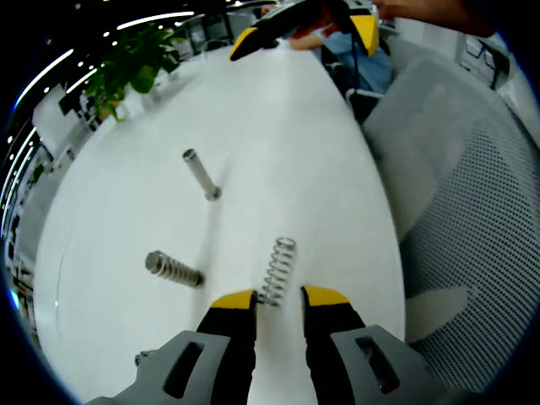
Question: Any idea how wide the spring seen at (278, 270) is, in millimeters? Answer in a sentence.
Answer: For the spring seen at (278, 270), the width is 19mm.

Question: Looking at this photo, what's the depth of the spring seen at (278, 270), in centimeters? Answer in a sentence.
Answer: Relative to the camera, the spring seen at (278, 270) sits at a depth of 13.2cm.

